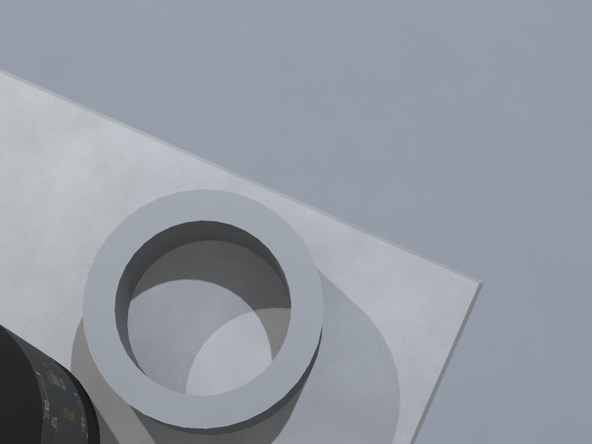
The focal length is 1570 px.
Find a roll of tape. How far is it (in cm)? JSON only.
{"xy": [166, 235], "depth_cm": 69.3}
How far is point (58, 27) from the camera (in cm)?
140.4
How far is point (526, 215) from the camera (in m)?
1.368
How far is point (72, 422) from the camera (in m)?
0.630
